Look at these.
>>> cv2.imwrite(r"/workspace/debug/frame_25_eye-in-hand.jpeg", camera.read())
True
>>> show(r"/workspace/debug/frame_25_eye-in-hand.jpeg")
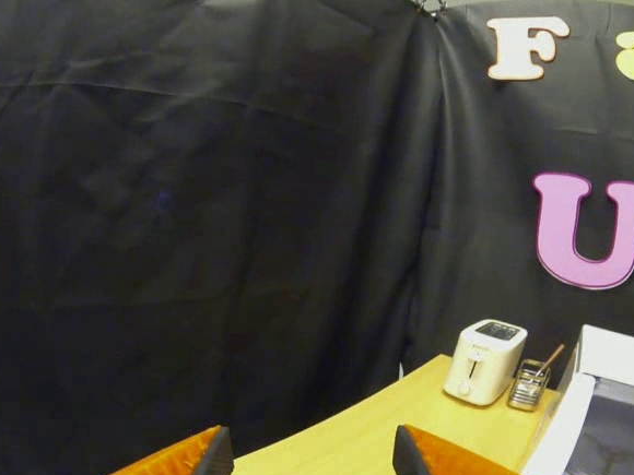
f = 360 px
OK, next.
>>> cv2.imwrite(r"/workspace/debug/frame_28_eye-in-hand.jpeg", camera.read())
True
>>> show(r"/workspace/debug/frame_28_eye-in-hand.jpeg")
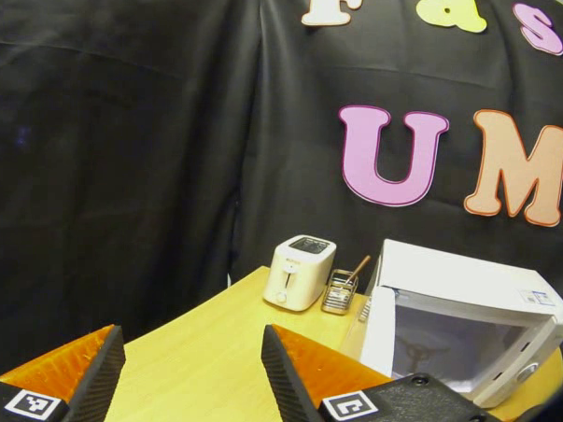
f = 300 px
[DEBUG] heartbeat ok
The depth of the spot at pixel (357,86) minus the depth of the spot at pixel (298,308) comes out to 15.8 cm.
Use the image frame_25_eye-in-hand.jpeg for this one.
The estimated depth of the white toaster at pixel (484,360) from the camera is 59.7 cm.
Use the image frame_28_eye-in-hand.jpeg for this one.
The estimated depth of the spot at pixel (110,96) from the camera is 50.9 cm.
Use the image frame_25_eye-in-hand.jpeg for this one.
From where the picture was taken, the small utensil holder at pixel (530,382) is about 57.5 cm away.
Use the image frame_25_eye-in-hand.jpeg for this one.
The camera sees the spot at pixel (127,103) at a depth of 47.0 cm.
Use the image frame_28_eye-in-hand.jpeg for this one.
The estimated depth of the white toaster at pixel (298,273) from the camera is 68.0 cm.
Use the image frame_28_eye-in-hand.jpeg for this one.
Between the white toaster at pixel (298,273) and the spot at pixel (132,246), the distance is 39.5 cm.
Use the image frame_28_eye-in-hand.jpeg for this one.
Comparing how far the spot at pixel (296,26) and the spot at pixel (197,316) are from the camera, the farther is the spot at pixel (296,26).
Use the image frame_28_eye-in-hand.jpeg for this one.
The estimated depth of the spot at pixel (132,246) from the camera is 62.7 cm.
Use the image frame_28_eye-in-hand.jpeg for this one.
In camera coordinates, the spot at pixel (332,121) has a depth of 89.4 cm.
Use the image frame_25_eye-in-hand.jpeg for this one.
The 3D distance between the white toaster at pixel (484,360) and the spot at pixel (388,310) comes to 40.6 cm.
